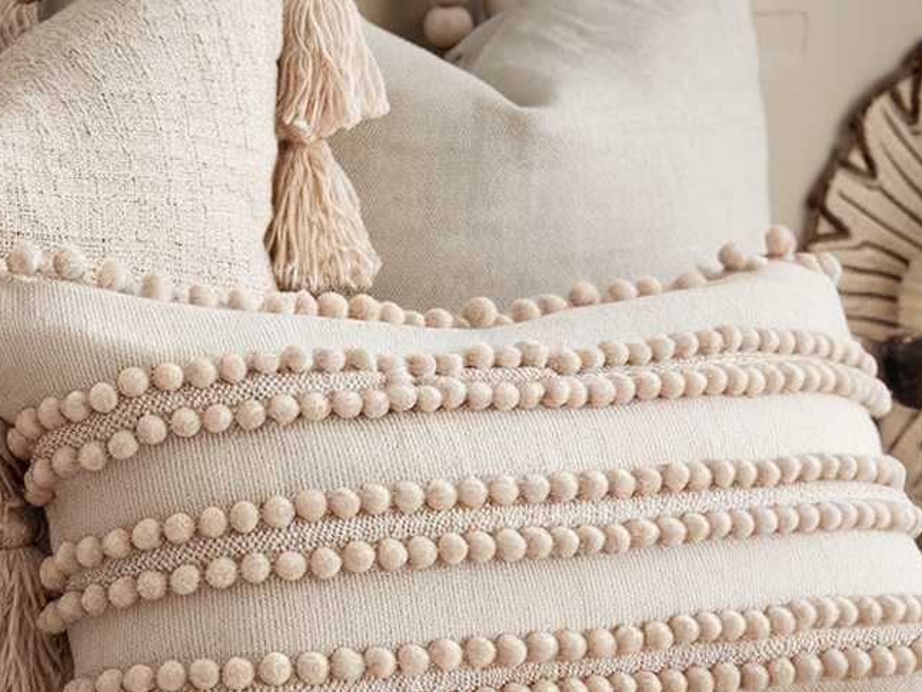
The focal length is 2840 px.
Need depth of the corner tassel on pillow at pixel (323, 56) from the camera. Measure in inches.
Around 62.2 in.
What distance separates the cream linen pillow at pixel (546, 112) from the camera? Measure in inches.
Around 65.6 in.
